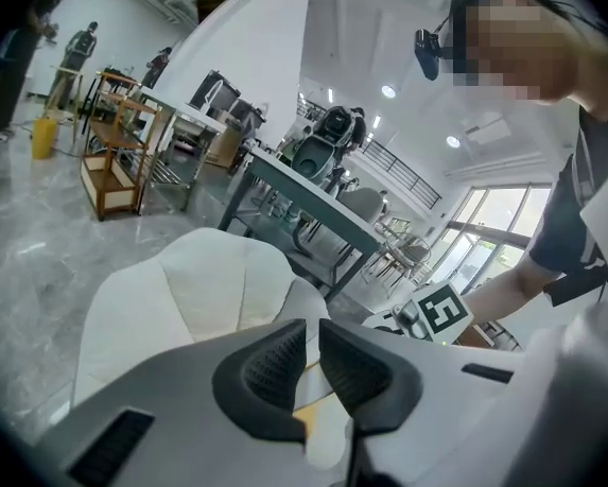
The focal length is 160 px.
If I'm looking through this camera, how far away is the cushion located at (188,281)?
about 13.4 inches
What depth does the camera see the surface at (213,322) at?
about 15.8 inches
the counter located at (306,202) or the surface at (241,219) nearer to camera
the counter located at (306,202)
Say the depth of the surface at (410,106).
about 162.6 inches
Please report the distance between the lens and the surface at (187,112).
about 28.4 inches
Compare the depth of the surface at (202,132) and the surface at (298,280); which is closer to the camera?
the surface at (298,280)
Give me the depth of the surface at (279,126).
about 168.5 inches
Could you tell me how far apart the cushion located at (188,281) and the surface at (202,132) really are?
about 51.7 inches
